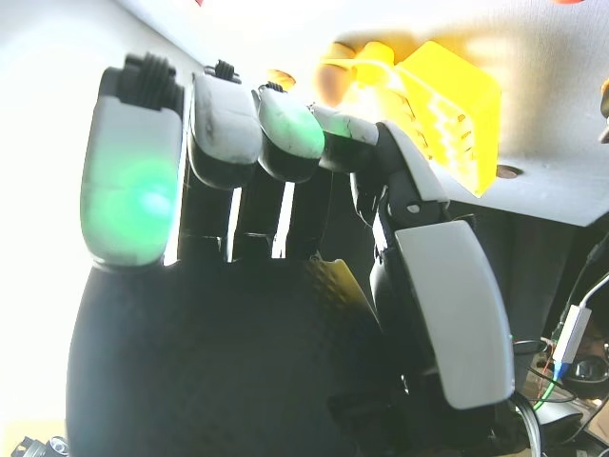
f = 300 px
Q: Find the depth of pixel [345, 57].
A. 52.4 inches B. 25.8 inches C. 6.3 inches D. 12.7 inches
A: D
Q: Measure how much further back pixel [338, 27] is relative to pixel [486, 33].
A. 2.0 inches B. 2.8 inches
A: A
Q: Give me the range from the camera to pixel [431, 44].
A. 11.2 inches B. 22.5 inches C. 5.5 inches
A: A
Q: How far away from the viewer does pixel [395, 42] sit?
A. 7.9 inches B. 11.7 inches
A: B
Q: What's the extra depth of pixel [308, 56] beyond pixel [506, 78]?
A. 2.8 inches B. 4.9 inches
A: A
